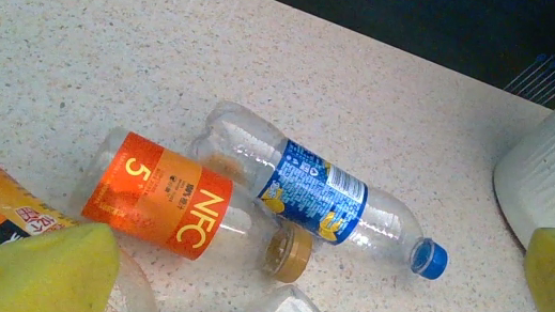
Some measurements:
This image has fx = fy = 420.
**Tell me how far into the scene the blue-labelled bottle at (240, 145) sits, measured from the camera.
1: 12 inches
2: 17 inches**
1: 12 inches

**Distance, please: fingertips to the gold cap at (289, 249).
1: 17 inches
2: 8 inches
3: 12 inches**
2: 8 inches

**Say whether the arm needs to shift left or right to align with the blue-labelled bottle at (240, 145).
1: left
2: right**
1: left

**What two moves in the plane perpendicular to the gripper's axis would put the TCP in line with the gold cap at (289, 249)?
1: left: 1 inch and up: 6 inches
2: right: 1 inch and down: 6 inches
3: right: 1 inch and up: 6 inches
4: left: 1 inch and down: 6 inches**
4: left: 1 inch and down: 6 inches

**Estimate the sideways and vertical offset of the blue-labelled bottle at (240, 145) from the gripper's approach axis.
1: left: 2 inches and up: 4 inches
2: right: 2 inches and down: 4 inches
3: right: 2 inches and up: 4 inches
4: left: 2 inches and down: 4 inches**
4: left: 2 inches and down: 4 inches

